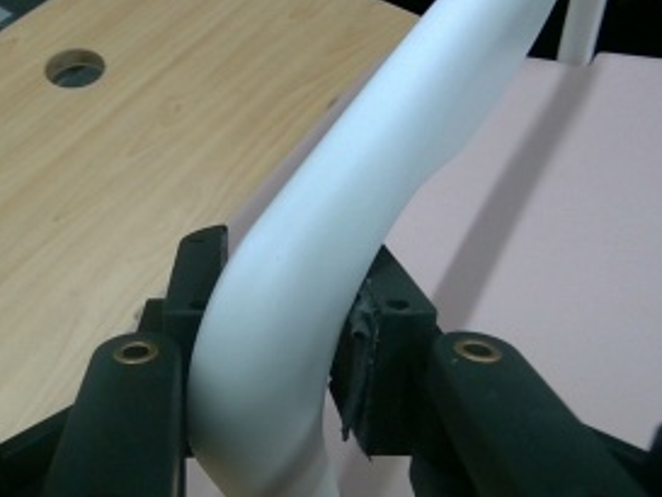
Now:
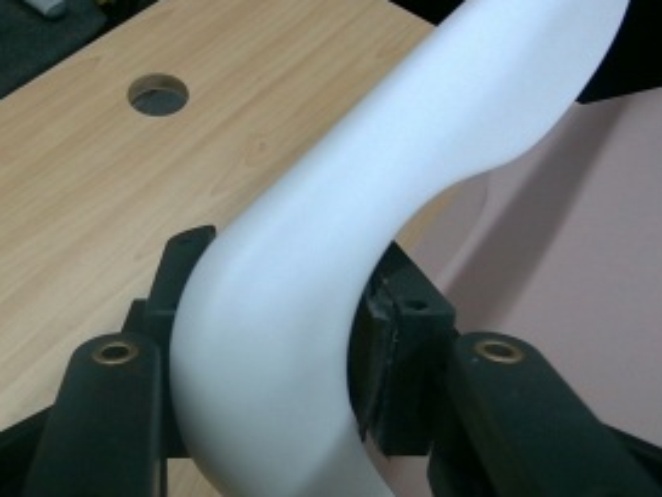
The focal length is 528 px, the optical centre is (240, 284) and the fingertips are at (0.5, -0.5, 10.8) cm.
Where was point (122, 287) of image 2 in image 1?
[40, 247]
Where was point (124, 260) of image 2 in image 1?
[43, 222]
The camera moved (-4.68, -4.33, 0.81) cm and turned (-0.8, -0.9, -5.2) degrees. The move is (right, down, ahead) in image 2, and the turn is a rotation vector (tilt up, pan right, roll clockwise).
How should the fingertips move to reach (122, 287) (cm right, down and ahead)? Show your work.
In image 1: (40, 247)
Lens distortion: small
Corrected for the turn = (40, 247) rotated by (0.8, 0.9, 5.2) degrees = (54, 222)
Shift in x = 54 − 122 = -68 px
Pixels from centre = 54 − 240 = -186 px
Depth = (focal length × move right − pixels from centre × move ahead) ÷ shift = (528 × (-4.68) − (-186) × 0.81) ÷ (-68) = (-2471.04 − (-150.66)) ÷ (-68) = -2320.38 ÷ (-68) = 34.1 cm
Right of the camera = (x − centre x) × depth ÷ focal length = (122 − 240) × 34.1 ÷ 528 = -7.6 cm
Down from the camera = (y − centre y) × depth ÷ focal length = (287 − 284) × 34.1 ÷ 528 = 0.2 cm
Offset = (right, down, depth) − fingertips = (-7.6, 0.2, 34.1) − (0.5, -0.5, 10.8) = (-8.1, 0.7, 23.3) cm
Between the fingers? no
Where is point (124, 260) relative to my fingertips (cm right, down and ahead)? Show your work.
In image 1: (43, 222)
Lens distortion: small
Corrected for the turn = (43, 222) rotated by (0.8, 0.9, 5.2) degrees = (59, 198)
Shift in x = 59 − 124 = -65 px
Pixels from centre = 59 − 240 = -181 px
Depth = (focal length × move right − pixels from centre × move ahead) ÷ shift = (528 × (-4.68) − (-181) × 0.81) ÷ (-65) = (-2471.04 − (-146.61)) ÷ (-65) = -2324.43 ÷ (-65) = 35.8 cm
Right of the camera = (x − centre x) × depth ÷ focal length = (124 − 240) × 35.8 ÷ 528 = -7.9 cm
Down from the camera = (y − centre y) × depth ÷ focal length = (260 − 284) × 35.8 ÷ 528 = -1.6 cm
Offset = (right, down, depth) − fingertips = (-7.9, -1.6, 35.8) − (0.5, -0.5, 10.8) = (-8.4, -1.1, 25.0) cm
Between the fingers? no
